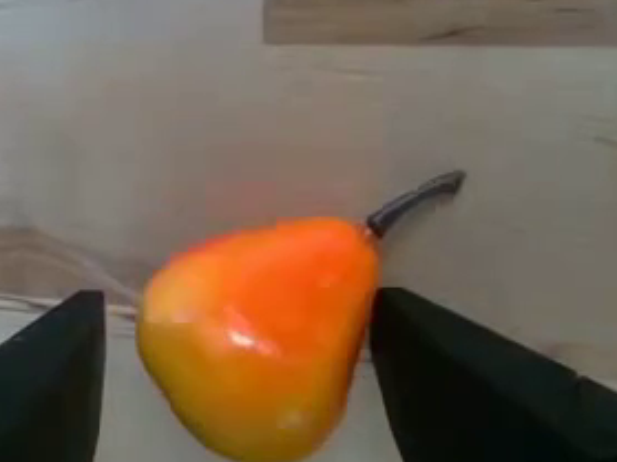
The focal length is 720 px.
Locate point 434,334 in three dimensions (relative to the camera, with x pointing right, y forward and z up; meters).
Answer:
(0.015, 0.092, -0.012)

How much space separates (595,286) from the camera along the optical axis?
0.11 meters

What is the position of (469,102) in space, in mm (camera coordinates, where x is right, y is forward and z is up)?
(21, 98, 17)

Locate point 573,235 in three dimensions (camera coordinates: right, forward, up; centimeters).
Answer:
(3.5, 10.6, 0.0)

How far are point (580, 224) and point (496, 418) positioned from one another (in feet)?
0.12

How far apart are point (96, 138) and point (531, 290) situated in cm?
6.7

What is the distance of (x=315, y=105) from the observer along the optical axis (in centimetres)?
10.0

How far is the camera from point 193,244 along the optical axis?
11.1 centimetres

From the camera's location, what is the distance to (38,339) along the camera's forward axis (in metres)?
0.08

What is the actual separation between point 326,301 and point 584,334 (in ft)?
0.13

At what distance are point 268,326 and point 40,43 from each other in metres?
0.05

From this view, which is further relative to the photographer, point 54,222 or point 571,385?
point 54,222

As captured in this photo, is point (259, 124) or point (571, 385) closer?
point (571, 385)

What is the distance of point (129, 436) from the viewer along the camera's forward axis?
12.9 centimetres

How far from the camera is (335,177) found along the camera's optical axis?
0.342ft

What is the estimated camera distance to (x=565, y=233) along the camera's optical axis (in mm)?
106

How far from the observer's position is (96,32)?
97 mm

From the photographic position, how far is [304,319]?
0.311 feet

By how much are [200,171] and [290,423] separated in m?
0.04

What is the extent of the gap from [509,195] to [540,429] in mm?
40

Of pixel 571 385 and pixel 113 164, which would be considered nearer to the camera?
pixel 571 385
